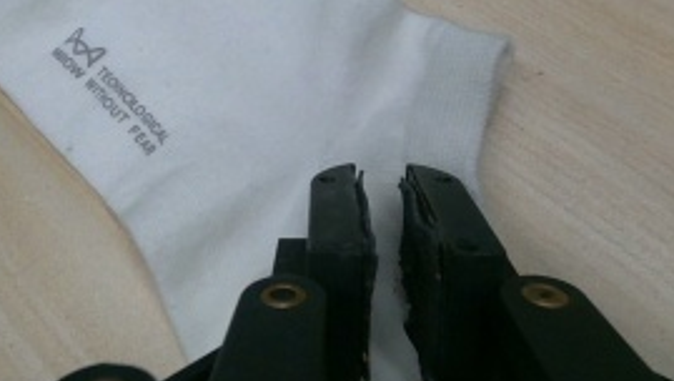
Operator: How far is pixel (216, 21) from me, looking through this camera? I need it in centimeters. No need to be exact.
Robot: Around 14 cm.
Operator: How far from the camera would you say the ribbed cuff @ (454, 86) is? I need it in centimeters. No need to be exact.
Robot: The ribbed cuff @ (454, 86) sits about 12 cm away.
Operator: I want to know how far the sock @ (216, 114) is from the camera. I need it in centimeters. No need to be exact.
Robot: 13 cm from the camera.
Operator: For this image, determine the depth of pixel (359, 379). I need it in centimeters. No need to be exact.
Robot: Looks like 8 cm.
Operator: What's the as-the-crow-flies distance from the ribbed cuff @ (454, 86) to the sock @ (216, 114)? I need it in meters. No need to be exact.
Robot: About 0.06 m apart.
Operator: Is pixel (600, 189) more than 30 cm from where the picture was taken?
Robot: No.
